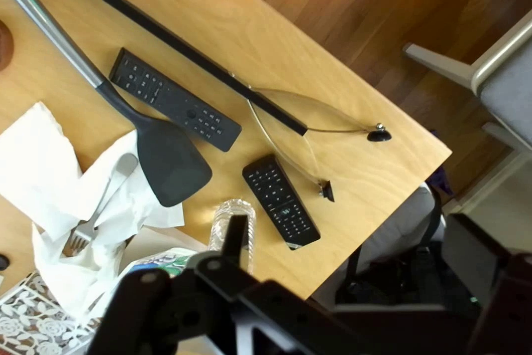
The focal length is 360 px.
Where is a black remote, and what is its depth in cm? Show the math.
Pixel: (136, 78)
Endpoints: (114, 63), (234, 142)
Apparent size = √((234 - 114)² + (142 - 63)²) = 144 px
Physical size ≈ 17.8 cm
Distance from the camera = focal length · physical size / apparent size = 360 · 17.8 / 144 = 44.5 cm
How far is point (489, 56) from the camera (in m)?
0.786
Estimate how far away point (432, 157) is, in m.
0.545
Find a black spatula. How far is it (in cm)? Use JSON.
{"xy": [176, 168], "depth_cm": 50.9}
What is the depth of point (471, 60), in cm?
123.3
